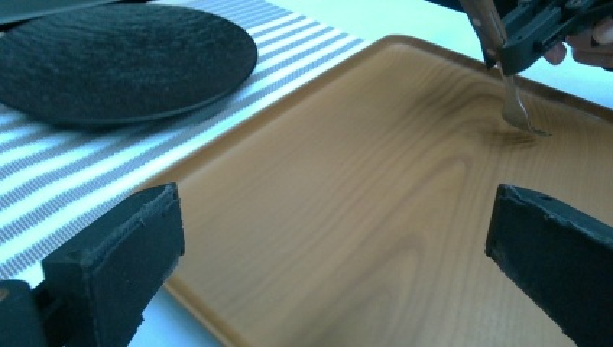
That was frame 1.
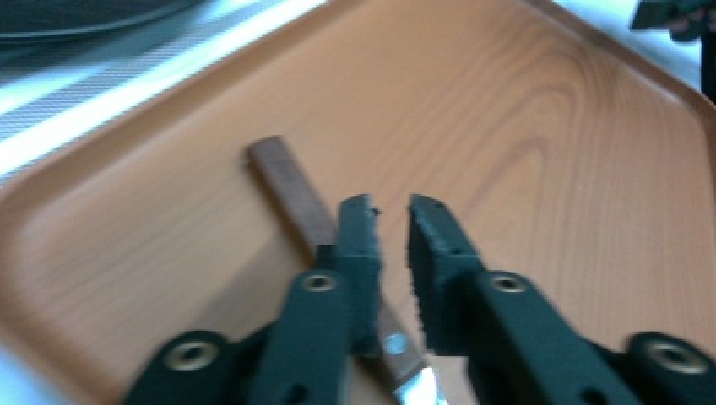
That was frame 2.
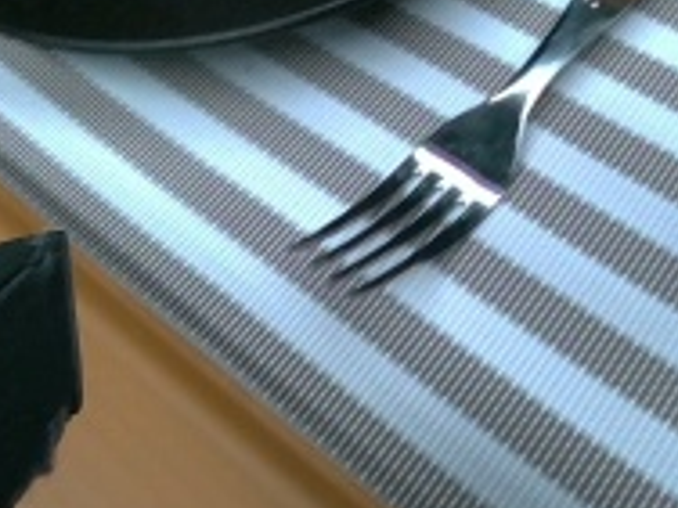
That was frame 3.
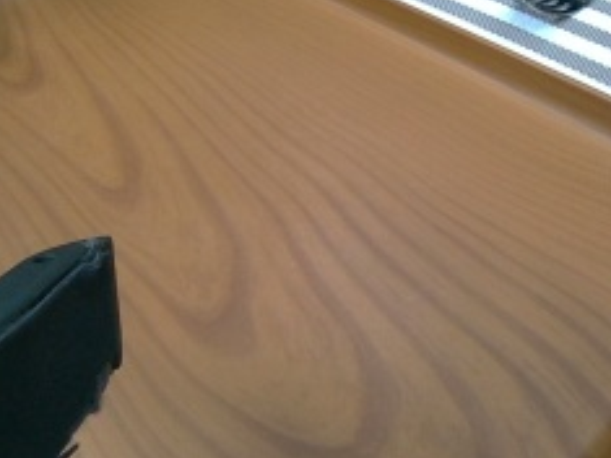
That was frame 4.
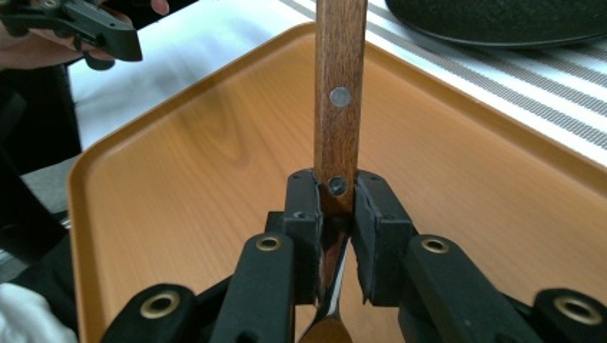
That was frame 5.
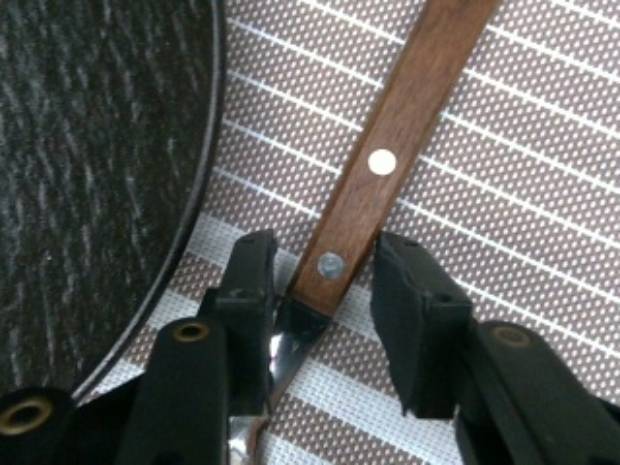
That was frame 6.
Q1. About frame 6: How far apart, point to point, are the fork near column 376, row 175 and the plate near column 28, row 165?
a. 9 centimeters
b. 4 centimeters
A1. a

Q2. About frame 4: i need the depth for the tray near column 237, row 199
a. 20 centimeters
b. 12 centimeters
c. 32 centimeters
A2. a

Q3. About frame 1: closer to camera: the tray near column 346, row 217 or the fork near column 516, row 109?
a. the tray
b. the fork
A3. a

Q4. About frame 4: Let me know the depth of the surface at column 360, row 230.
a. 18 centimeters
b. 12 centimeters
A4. a

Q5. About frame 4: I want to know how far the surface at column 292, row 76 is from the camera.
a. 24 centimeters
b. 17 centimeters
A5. a

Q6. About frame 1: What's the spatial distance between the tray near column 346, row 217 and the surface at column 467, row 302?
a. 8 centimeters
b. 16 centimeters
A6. a

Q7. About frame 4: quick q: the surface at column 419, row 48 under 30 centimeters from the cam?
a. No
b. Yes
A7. b

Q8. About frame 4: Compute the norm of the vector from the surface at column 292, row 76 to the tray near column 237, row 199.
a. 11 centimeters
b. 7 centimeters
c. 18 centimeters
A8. b

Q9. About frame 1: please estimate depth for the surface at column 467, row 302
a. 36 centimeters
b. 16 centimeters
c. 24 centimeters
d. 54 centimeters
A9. b

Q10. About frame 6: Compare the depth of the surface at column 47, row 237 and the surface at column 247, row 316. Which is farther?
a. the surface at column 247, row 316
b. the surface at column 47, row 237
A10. b

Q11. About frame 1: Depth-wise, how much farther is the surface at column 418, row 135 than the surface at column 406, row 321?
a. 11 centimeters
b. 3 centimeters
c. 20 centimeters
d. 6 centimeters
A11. a

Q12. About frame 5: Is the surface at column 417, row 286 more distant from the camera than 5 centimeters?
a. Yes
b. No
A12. a

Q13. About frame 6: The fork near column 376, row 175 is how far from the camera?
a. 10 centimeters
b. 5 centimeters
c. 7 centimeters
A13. a

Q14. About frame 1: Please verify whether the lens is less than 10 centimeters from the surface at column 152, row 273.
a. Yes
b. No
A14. a

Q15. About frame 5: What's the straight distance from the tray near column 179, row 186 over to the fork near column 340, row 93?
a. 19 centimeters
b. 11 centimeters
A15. a

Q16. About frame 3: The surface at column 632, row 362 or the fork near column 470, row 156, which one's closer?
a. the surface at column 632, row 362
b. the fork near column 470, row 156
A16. a

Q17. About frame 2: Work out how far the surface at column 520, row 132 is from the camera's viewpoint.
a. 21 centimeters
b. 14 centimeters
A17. a

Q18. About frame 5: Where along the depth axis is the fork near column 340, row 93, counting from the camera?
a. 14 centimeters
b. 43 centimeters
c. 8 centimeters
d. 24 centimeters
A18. c

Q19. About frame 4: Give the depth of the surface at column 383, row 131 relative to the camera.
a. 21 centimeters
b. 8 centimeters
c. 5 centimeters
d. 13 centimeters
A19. a

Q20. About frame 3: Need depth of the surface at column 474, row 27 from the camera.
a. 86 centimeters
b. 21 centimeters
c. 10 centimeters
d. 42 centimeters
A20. b

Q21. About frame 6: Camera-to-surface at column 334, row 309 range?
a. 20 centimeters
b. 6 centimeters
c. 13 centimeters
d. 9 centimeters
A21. d

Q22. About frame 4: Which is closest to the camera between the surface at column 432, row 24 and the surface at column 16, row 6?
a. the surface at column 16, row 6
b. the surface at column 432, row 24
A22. b

